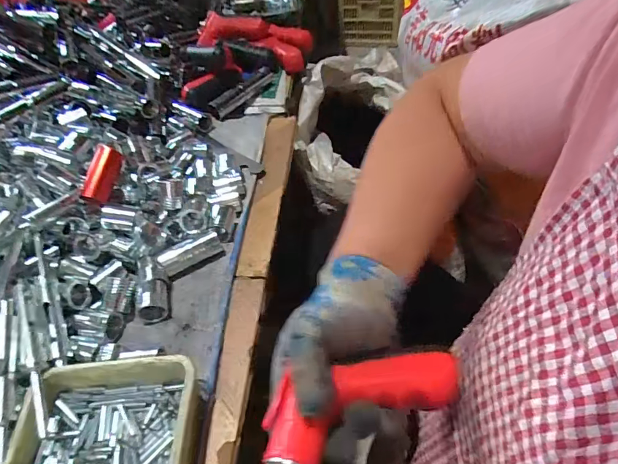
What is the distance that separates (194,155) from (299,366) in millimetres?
391

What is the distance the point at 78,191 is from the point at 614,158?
0.486m

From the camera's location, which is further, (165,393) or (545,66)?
(165,393)

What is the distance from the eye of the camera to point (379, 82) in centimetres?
80.2

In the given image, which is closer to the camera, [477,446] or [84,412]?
[477,446]

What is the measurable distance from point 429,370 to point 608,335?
110 mm

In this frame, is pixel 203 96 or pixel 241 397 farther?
pixel 203 96

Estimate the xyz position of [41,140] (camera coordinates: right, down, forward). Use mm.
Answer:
(-330, -112, 517)

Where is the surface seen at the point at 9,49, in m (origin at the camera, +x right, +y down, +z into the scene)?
(-0.453, -0.276, 0.634)

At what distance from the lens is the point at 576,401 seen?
191 millimetres

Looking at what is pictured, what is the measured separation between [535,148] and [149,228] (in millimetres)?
365

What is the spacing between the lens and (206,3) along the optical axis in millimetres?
875

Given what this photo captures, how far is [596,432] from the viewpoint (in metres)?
0.177

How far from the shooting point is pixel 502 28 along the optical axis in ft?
1.687

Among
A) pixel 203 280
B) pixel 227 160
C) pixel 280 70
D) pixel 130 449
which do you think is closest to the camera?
pixel 130 449

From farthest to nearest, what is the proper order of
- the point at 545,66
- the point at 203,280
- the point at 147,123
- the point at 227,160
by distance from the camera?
the point at 147,123 > the point at 227,160 > the point at 203,280 > the point at 545,66

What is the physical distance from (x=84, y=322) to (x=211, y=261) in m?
0.135

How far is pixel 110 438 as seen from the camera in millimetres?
339

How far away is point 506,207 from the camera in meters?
0.699

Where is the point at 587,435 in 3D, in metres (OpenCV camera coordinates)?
(0.119, 0.087, 0.179)

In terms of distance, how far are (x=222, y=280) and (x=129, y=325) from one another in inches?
4.00

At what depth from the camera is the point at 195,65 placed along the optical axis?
0.710 m

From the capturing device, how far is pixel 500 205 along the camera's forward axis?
0.707 metres
